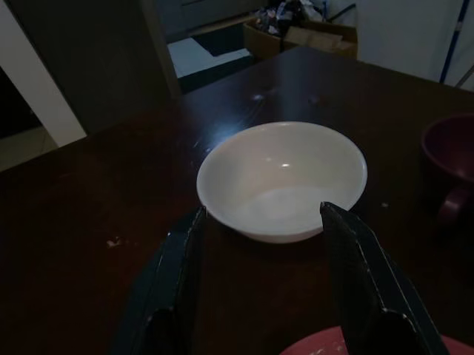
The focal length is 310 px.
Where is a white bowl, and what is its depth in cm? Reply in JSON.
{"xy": [264, 181], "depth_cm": 32.8}
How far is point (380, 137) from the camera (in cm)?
36.7
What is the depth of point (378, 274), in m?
0.070
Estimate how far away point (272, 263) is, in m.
0.263
